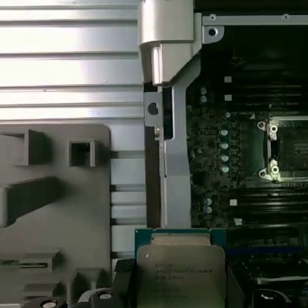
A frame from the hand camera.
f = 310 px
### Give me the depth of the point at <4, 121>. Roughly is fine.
37 centimeters from the camera.

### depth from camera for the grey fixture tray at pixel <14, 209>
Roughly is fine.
That's 24 centimeters.

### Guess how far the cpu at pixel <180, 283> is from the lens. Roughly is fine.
The cpu at pixel <180, 283> sits about 15 centimeters away.

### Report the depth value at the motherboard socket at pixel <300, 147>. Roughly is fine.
35 centimeters.

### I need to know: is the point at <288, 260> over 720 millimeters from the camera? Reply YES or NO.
NO

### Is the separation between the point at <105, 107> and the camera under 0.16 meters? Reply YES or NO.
NO

